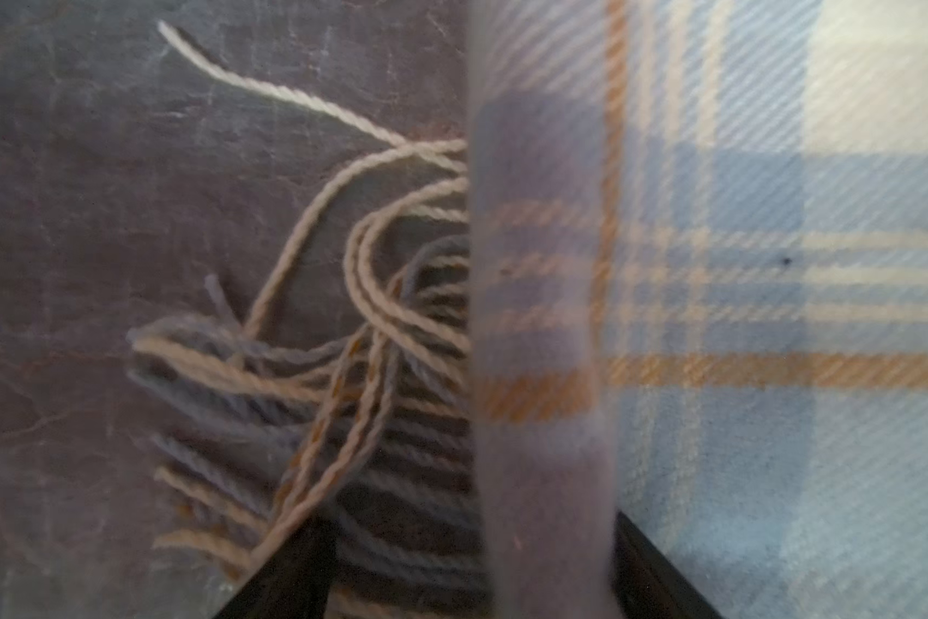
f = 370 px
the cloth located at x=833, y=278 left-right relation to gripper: right
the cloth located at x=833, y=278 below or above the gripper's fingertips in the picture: above
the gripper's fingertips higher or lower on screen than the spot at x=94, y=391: lower
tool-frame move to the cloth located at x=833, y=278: right 82 mm, up 60 mm, forward 15 mm
